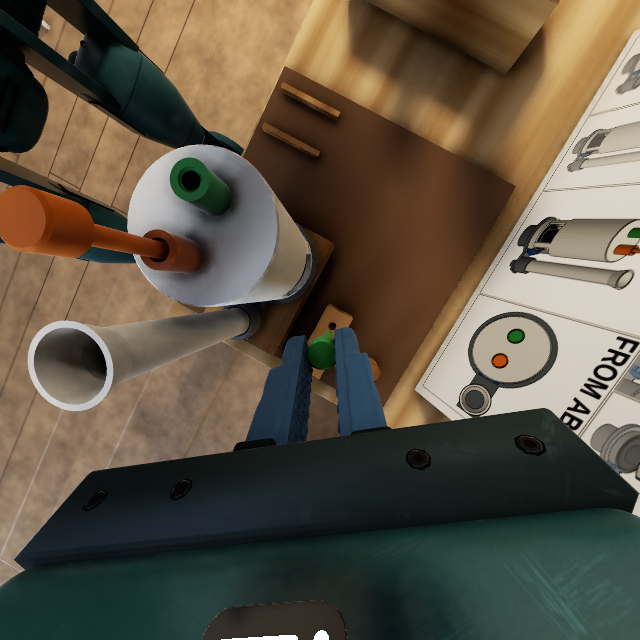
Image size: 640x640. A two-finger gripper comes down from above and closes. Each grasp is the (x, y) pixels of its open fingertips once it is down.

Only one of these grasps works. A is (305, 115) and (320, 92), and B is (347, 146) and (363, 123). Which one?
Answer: A

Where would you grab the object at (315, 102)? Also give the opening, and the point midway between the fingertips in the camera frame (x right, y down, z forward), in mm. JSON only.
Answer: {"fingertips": [[301, 117], [320, 88]], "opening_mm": 35, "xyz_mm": [-10, -233, 294]}

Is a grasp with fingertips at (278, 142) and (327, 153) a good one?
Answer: No

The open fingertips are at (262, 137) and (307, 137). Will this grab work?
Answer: No

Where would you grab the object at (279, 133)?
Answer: [[277, 160], [308, 125]]

